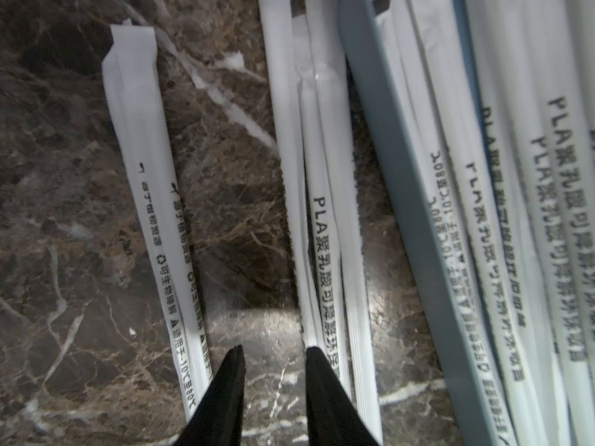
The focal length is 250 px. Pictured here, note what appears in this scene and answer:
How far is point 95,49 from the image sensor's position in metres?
0.090

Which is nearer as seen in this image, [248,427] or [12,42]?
[12,42]

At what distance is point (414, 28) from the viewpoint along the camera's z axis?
91 mm

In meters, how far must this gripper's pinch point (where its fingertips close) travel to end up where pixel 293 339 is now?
0.028

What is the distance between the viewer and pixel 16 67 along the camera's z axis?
0.089 meters

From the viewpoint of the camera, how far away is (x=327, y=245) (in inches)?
4.37

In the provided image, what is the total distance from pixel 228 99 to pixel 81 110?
2.46 inches

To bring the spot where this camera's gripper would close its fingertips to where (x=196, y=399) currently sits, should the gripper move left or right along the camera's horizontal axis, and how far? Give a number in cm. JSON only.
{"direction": "left", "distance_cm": 3.8}

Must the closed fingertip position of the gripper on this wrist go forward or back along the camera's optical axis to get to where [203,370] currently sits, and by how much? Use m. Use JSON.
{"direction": "forward", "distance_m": 0.019}

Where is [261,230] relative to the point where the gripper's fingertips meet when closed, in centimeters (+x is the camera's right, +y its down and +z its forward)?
(-0.5, -4.5, 1.5)

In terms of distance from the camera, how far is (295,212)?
107 millimetres

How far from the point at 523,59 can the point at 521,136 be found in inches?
0.98

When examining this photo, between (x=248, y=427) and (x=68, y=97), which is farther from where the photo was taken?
(x=248, y=427)

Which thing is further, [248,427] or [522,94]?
[248,427]

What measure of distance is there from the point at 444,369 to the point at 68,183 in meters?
0.191

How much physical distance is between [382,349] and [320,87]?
0.380 ft

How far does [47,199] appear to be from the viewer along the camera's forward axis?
100 millimetres

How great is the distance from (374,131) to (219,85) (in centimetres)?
6.4

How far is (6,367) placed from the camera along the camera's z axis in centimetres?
11.4

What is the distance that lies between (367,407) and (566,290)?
0.096 meters

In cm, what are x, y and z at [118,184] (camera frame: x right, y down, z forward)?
(-7.9, -1.6, 10.2)

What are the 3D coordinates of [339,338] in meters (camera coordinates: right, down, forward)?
(0.019, 0.050, 0.121)

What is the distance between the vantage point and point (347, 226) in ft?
0.362

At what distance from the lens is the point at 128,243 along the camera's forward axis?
107mm

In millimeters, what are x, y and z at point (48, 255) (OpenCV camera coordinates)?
(-116, 15, 105)
